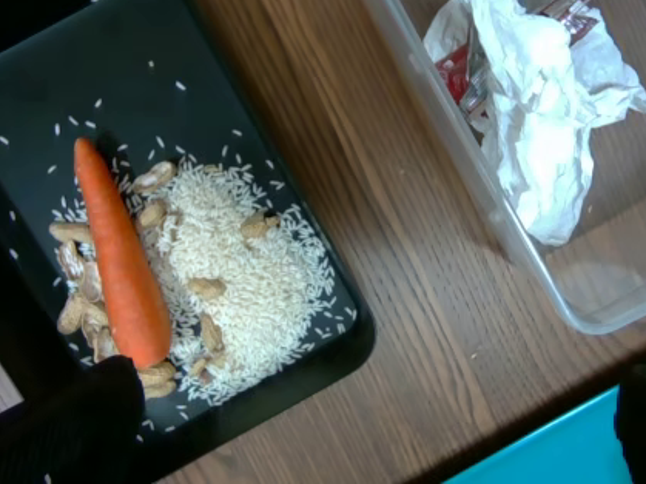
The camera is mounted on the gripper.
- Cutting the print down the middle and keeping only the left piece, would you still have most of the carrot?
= yes
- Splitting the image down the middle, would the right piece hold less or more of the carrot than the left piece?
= less
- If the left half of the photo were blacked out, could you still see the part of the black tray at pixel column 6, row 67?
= no
